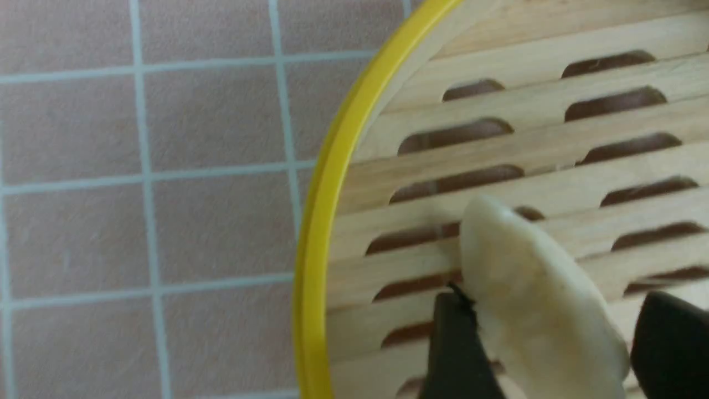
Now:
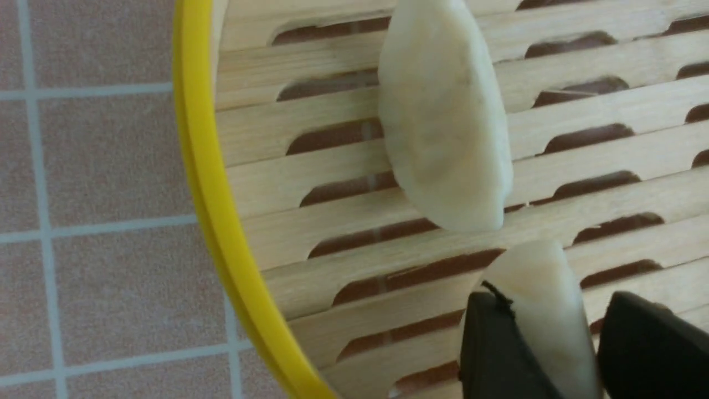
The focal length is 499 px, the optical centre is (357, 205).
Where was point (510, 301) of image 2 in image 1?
on the gripper
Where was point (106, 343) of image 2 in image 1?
out of view
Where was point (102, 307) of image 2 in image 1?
out of view
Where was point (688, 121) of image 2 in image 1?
out of view
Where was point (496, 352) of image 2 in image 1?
on the gripper
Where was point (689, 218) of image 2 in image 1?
out of view
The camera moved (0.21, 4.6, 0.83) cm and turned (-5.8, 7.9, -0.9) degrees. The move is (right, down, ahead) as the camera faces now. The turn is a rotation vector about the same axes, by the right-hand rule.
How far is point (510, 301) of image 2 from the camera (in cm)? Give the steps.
In image 1: it moves with the camera, so can't triangulate
Estimated depth ≈ 10.8 cm
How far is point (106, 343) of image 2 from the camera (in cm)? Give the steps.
In image 1: out of view, so can't triangulate
Estimated depth ≈ 14.5 cm
